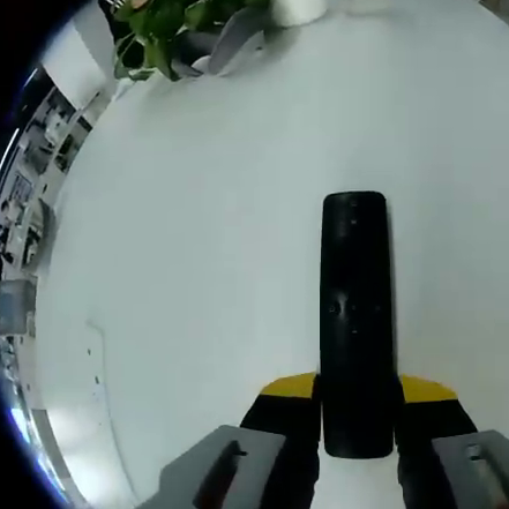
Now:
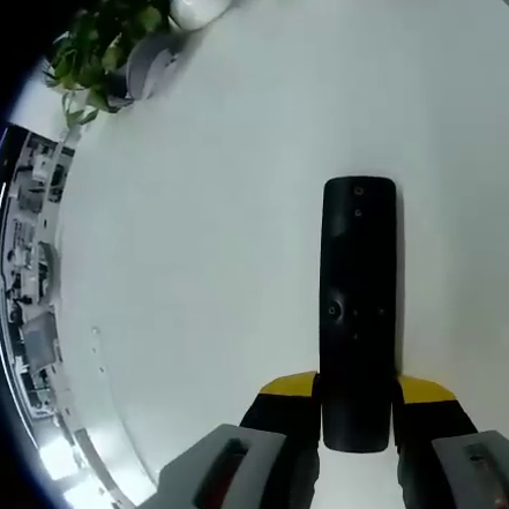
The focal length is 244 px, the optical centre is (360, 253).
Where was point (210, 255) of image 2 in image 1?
hidden
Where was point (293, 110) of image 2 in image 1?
[442, 150]
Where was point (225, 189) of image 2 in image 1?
hidden
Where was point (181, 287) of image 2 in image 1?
[288, 310]
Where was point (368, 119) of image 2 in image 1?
[507, 181]
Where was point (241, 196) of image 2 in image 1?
[396, 221]
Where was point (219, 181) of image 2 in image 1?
hidden
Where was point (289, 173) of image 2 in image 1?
[449, 211]
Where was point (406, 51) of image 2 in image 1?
out of view
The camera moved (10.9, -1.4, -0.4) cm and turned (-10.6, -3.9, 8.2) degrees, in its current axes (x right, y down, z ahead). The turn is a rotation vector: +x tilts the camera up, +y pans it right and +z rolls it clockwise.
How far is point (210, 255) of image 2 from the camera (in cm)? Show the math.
Same point in image 1: hidden, so can't triangulate
Estimated depth ≈ 15.0 cm
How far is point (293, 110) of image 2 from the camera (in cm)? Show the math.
Same point in image 1: (442, 150)
Lens distortion: too large to triangulate
Estimated depth ≈ 15.1 cm
